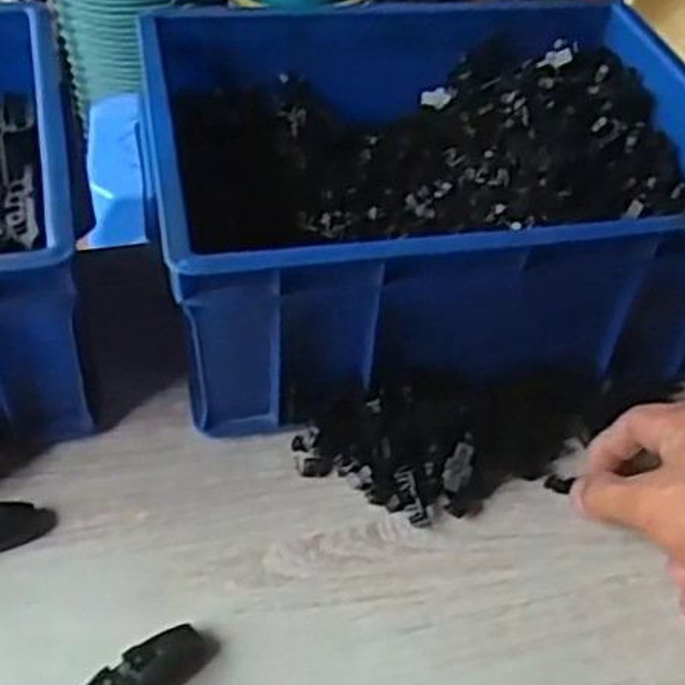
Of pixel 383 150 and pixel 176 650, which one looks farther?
pixel 383 150

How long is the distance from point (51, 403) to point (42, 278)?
0.09 m

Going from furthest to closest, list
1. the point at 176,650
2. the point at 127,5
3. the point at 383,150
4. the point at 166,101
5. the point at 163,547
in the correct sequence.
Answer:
the point at 127,5
the point at 383,150
the point at 166,101
the point at 163,547
the point at 176,650

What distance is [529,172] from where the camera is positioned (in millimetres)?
545

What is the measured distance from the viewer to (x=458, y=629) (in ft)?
1.36

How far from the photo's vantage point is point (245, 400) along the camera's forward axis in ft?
1.57

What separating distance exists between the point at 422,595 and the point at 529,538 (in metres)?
0.07

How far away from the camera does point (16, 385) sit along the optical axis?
449 millimetres

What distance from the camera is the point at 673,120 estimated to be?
0.57m

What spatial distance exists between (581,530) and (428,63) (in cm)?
34.6

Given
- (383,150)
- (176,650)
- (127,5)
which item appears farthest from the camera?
(127,5)

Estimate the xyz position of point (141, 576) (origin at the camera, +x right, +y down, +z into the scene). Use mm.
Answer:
(-97, 113, 427)

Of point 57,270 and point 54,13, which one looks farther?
point 54,13

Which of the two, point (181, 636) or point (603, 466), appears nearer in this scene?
point (181, 636)

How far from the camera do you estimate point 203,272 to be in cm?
40.4

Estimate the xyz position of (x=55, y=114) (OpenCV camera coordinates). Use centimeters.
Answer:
(-15.1, -12.0, 48.2)

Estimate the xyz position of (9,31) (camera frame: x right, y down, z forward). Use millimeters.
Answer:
(-204, -190, 562)

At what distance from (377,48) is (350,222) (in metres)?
0.18

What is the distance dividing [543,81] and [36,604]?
434 millimetres

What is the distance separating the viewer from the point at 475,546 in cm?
44.7

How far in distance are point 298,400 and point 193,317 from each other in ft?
0.26

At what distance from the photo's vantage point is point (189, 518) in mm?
453

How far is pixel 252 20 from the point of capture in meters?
0.60
